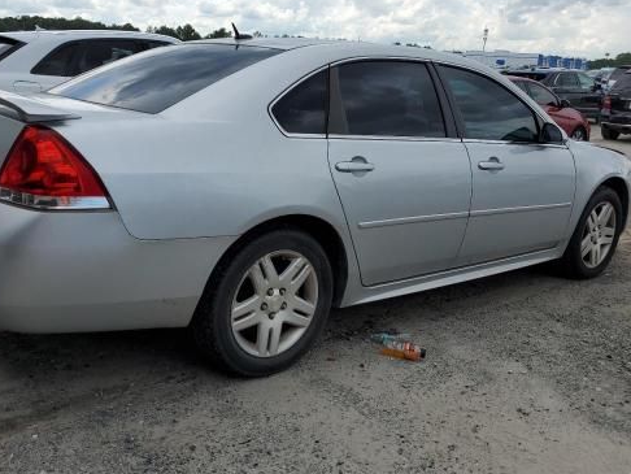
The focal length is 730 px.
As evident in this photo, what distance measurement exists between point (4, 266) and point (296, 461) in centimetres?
133

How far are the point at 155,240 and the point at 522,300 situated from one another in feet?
9.49

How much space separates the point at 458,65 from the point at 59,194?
266cm

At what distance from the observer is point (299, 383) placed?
137 inches

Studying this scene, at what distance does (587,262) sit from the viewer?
548 cm

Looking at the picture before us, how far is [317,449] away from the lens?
290cm

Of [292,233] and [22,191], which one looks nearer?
[22,191]

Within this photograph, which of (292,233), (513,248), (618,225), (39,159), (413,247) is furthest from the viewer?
(618,225)

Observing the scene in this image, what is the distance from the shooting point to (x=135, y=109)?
3282 millimetres

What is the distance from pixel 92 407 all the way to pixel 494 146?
2.75 meters

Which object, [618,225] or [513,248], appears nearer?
[513,248]

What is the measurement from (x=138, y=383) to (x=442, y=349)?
1627 mm

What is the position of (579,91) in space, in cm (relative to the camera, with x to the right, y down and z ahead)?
(709, -391, 2005)

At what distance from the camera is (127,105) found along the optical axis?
3367 mm

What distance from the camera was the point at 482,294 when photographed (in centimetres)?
505

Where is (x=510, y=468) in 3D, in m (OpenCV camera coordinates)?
(0.75, 0.89, 2.89)

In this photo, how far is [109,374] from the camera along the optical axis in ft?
11.2

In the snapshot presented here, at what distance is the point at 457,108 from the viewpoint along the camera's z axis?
170 inches

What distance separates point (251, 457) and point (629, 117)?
15768 mm

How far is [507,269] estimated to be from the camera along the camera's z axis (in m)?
4.77

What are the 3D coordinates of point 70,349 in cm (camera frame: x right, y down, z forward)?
(-122, 57, 363)

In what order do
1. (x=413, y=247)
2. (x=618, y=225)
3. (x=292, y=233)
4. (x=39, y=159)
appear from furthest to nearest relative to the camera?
(x=618, y=225) > (x=413, y=247) > (x=292, y=233) > (x=39, y=159)

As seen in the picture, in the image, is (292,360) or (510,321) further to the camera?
(510,321)
